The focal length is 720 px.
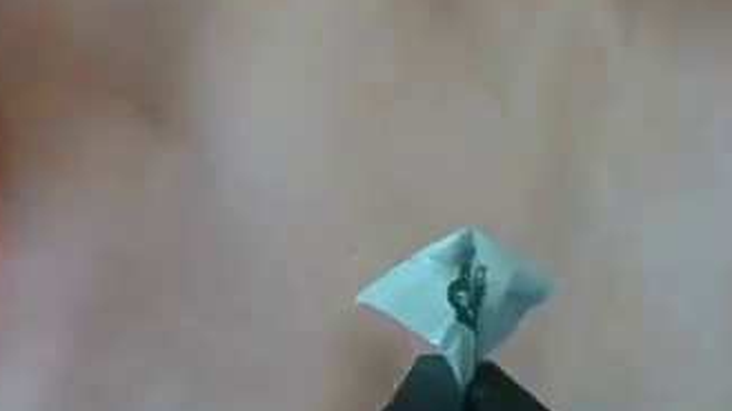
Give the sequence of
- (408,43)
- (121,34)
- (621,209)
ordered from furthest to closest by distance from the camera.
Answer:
1. (121,34)
2. (408,43)
3. (621,209)

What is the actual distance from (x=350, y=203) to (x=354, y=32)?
0.041 m

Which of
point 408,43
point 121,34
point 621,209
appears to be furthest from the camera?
point 121,34

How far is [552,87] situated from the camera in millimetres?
154

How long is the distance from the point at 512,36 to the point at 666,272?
0.061 m

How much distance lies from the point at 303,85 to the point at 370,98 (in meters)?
0.017

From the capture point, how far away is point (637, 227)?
14.1cm

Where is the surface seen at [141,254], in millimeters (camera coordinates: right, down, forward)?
(-53, 12, 173)

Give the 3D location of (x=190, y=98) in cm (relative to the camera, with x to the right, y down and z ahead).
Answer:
(-4.2, -2.5, 18.0)

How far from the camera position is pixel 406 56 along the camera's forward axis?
166mm

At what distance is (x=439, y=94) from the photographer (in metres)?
0.161

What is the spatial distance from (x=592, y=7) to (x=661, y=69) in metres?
0.020

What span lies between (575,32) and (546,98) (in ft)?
0.052

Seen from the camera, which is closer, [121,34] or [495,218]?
[495,218]

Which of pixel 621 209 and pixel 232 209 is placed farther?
pixel 232 209

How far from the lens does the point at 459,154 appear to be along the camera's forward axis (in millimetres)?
156

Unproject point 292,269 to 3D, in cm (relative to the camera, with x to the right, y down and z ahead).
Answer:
(-1.6, 1.5, 16.0)

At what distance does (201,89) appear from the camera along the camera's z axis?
180 millimetres

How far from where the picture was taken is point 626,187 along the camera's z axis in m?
0.144

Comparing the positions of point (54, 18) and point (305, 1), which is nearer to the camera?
point (305, 1)

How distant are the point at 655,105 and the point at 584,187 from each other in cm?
2.2

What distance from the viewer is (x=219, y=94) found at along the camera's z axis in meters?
0.178

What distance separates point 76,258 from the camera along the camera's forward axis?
0.178 meters
